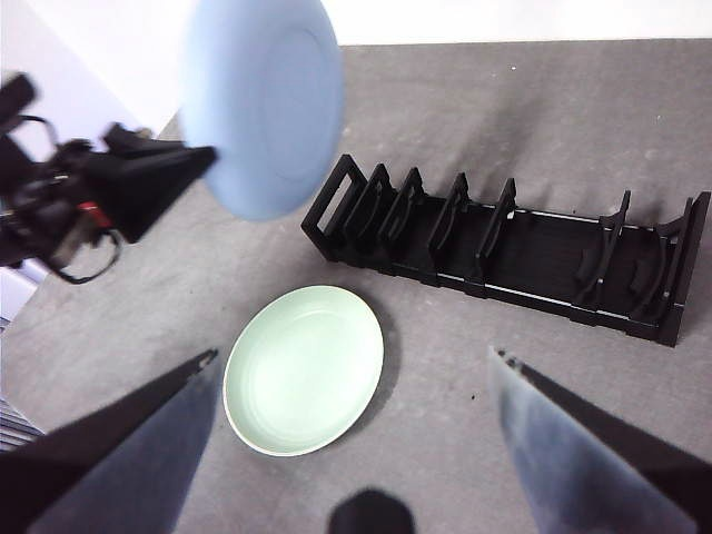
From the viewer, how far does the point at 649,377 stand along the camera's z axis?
1.478 feet

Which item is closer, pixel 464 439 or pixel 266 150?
pixel 266 150

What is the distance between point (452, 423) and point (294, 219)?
0.374 m

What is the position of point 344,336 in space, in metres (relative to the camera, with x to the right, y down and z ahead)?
(-0.024, 0.084, 0.587)

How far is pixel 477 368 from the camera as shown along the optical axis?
1.684ft

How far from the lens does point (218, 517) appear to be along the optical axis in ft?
1.746

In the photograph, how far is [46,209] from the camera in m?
0.362

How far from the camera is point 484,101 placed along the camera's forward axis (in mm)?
709

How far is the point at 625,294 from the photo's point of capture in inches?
19.19

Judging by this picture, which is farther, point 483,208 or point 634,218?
point 483,208

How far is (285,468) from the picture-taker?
0.534 metres

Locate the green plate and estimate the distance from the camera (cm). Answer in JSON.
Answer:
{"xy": [304, 368], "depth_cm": 58.6}

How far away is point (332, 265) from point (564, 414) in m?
0.567

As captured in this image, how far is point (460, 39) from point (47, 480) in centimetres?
85.4

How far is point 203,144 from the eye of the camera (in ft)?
1.217

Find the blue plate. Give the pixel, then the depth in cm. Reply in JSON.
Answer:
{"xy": [261, 106], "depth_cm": 37.7}

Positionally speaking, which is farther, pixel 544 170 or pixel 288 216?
pixel 288 216

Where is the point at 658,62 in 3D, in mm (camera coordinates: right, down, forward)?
(366, -253, 628)

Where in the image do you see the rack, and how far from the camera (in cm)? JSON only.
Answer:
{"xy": [505, 239], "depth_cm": 57.0}

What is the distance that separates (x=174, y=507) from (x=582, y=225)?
517 mm
